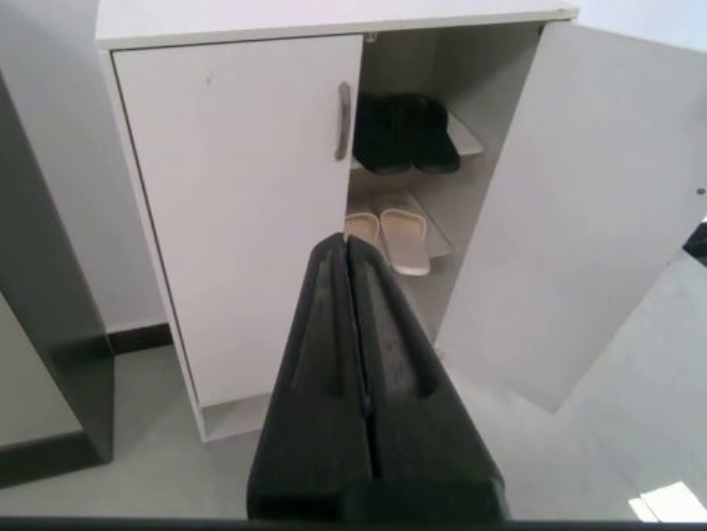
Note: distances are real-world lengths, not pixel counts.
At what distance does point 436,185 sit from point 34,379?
639 mm

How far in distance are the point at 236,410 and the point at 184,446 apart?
107 mm

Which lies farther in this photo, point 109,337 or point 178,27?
point 109,337

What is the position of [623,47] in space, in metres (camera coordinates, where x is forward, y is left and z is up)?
(0.485, -0.250, 0.203)

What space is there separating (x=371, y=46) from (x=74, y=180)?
477 mm

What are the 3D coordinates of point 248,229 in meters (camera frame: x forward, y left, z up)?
(0.538, 0.120, 0.040)

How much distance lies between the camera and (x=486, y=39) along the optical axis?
0.615 metres

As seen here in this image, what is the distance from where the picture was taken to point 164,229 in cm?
49.6

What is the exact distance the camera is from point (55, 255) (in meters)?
0.660

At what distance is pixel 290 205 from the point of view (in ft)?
1.760

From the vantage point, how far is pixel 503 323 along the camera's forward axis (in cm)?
76.0

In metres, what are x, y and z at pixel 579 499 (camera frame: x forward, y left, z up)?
(0.870, -0.382, -0.400)

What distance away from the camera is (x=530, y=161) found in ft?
1.957

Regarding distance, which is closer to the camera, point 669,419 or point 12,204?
point 12,204

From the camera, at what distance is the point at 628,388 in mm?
1035

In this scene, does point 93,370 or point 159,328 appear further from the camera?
point 159,328

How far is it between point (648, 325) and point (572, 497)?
0.482m

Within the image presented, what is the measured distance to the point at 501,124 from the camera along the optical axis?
608 millimetres

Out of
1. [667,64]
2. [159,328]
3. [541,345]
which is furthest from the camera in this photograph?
[159,328]

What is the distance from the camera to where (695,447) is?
0.972 metres

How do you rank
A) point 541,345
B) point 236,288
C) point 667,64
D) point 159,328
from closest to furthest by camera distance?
1. point 667,64
2. point 236,288
3. point 541,345
4. point 159,328

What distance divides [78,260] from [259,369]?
362 mm

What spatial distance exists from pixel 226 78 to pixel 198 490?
667 millimetres
